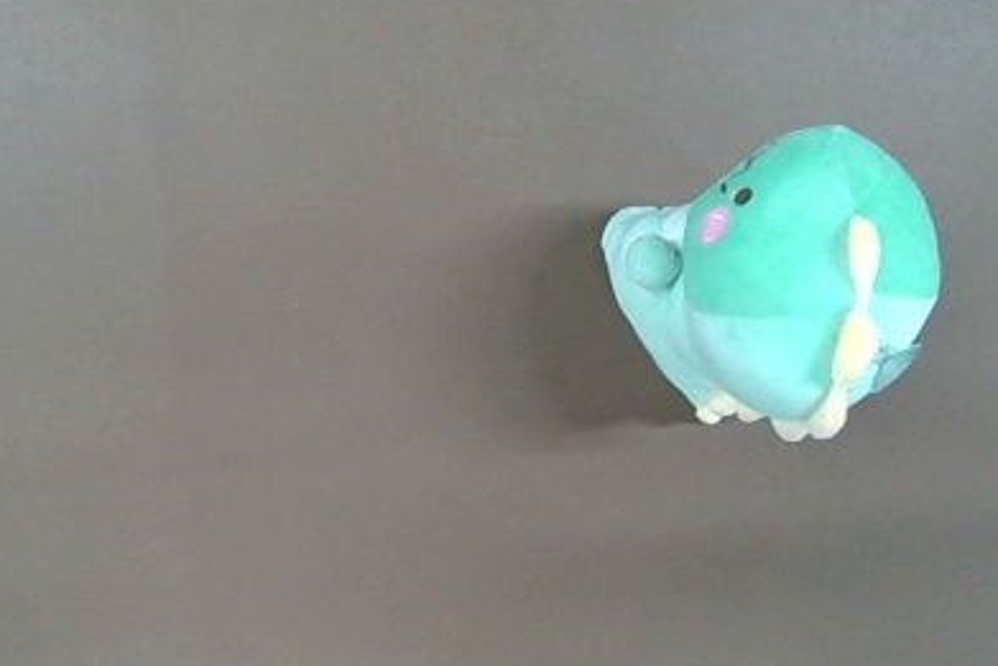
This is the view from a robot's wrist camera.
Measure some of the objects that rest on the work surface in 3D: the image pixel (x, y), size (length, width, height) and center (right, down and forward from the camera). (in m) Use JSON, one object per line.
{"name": "teal dinosaur plush toy", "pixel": [802, 284], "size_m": [0.124, 0.105, 0.185], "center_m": [0.117, -0.028, 0.508]}

